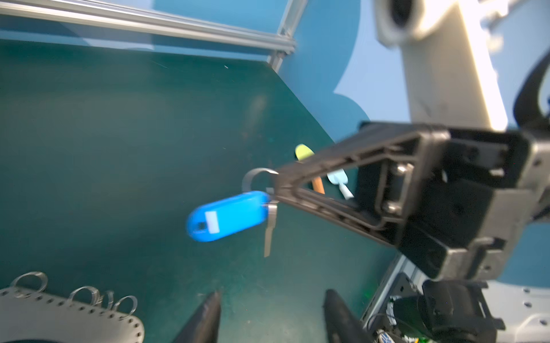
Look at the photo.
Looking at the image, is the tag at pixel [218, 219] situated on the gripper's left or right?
Left
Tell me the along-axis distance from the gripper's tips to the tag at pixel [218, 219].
Approximately 0.03 metres
